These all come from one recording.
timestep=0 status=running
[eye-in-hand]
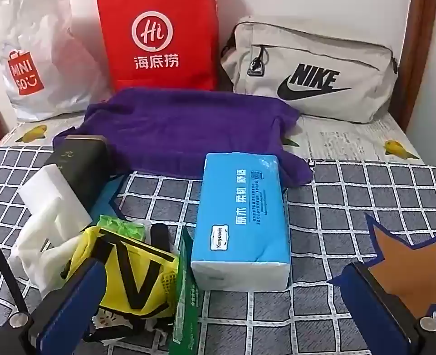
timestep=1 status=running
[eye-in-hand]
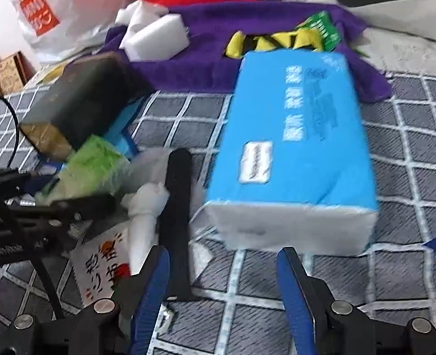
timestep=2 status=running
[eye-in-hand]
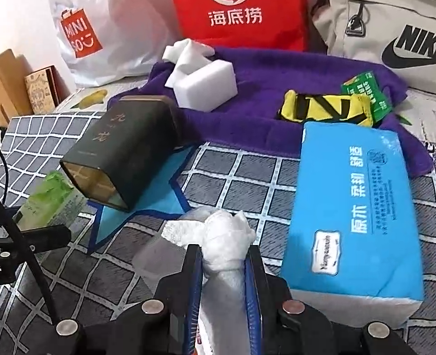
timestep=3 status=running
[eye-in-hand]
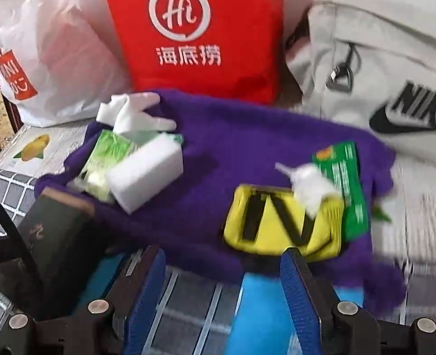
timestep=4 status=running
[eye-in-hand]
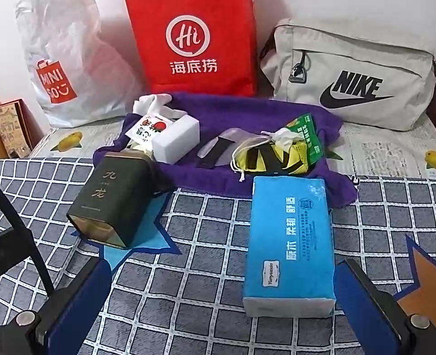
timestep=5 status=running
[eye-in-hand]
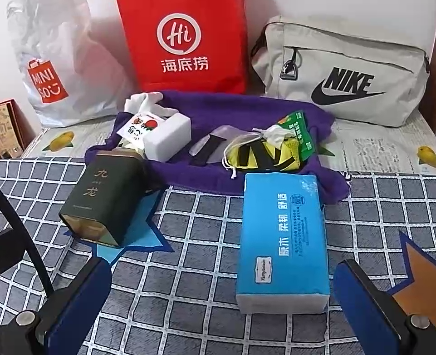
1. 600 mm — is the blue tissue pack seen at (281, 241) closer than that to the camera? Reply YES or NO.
YES.
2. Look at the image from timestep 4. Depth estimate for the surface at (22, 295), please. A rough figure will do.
296 mm.
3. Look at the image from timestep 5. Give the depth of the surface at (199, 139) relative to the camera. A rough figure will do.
477 mm.
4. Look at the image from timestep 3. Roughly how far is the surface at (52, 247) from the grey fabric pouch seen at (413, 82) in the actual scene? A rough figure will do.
411 mm.
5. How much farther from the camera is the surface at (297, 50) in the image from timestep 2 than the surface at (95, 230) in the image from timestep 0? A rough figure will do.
191 mm.
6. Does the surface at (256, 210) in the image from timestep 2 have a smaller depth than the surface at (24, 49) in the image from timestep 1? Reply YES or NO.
YES.
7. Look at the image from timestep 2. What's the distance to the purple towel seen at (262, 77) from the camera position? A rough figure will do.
417 mm.
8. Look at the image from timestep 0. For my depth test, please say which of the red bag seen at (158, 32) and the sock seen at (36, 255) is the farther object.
The red bag.
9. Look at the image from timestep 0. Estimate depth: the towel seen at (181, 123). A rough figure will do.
501 mm.
